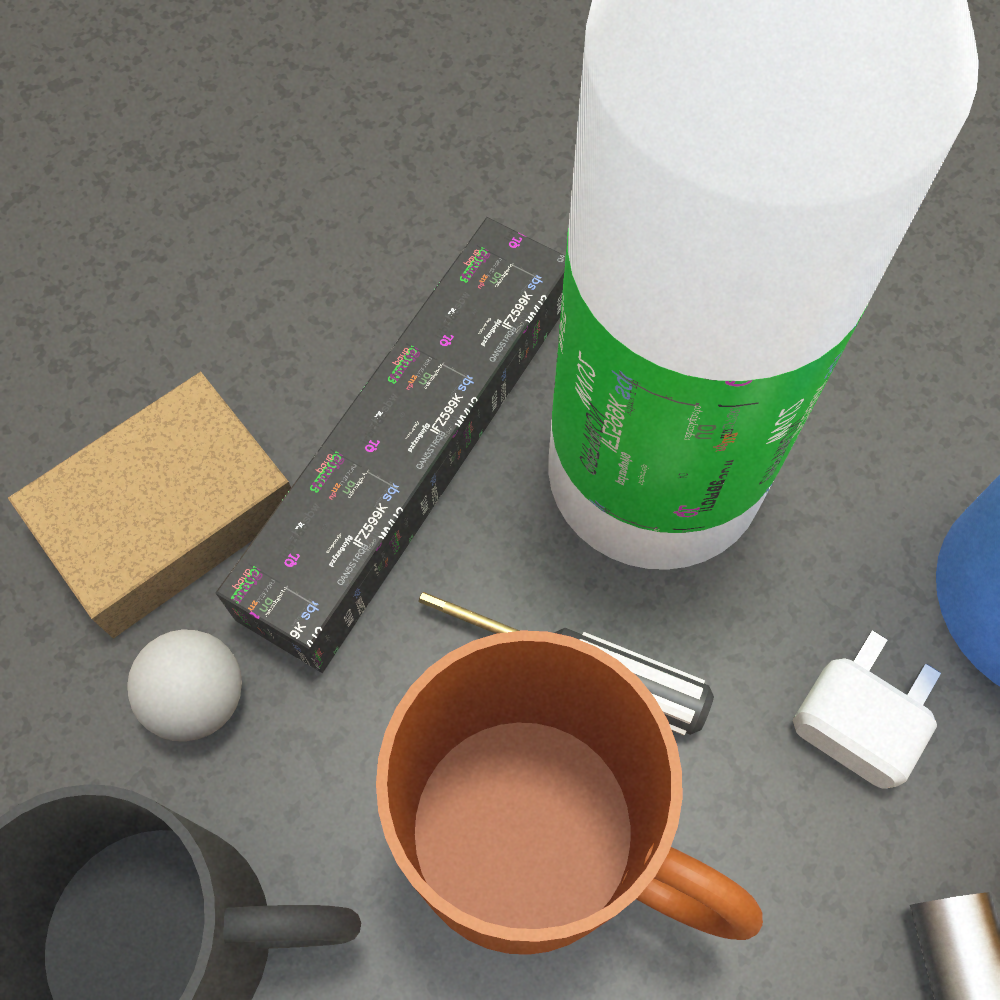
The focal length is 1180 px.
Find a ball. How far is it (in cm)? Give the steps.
Location: (184, 685)
Edges: (127, 685), (241, 685)
Span in pixels = 241 - 127 = 114 px
True span ~ 3.9 cm
Distance = focal length * true span / span in pixels = 1180 * 3.9 / 114 = 40.4 cm
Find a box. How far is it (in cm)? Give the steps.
Location: (153, 504)
Edges: (58, 569), (250, 434)
Span in pixels = sqrt((250 - 58)**2 + (569 - 434)**2) = 235 px
True span ~ 8.6 cm
Distance = focal length * true span / span in pixels = 1180 * 8.6 / 235 = 43.2 cm
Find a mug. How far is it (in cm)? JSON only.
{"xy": [136, 904], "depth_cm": 41.3}
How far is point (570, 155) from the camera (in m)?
0.54
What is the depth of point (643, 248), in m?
0.28
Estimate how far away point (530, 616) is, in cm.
45.7
